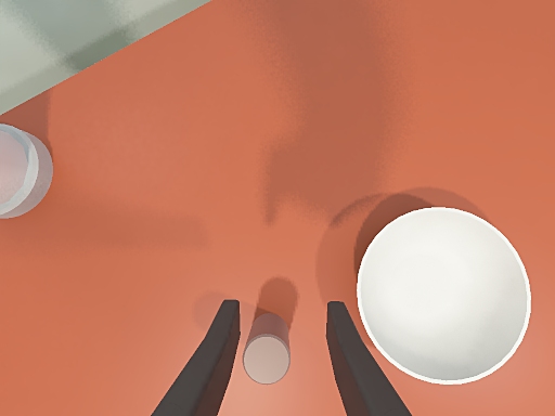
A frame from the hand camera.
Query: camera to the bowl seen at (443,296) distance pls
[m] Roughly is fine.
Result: 0.26 m
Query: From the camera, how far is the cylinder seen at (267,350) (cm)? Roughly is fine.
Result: 21 cm
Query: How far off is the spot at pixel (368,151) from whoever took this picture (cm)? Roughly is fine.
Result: 28 cm
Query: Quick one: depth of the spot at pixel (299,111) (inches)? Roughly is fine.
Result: 11 in
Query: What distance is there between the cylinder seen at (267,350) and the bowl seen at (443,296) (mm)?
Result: 173 mm
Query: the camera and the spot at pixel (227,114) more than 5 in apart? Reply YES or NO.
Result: YES
